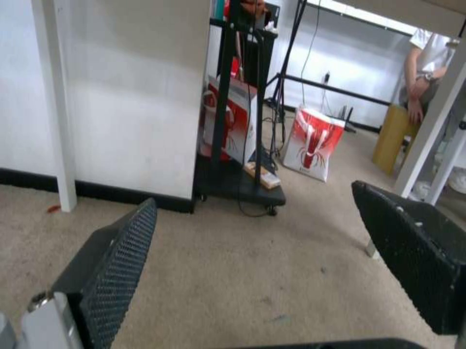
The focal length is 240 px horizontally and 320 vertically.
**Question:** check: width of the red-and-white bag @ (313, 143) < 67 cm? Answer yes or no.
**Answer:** yes

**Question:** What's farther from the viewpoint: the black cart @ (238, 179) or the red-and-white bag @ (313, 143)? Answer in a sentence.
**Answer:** It's the red-and-white bag.

